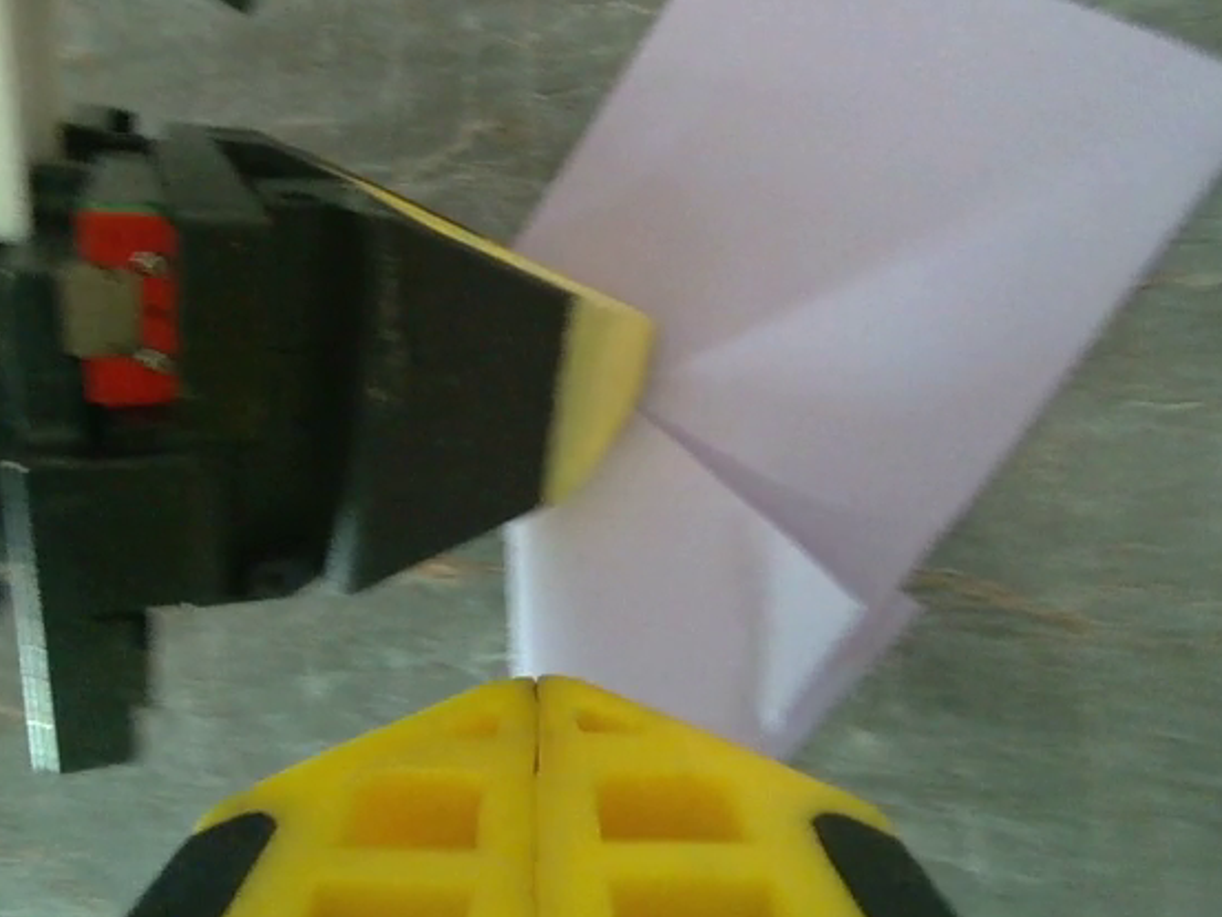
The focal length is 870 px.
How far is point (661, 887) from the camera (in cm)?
5.9
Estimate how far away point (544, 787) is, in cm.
6.8
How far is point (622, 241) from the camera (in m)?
0.18
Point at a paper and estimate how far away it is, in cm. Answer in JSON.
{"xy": [878, 175], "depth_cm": 15.9}
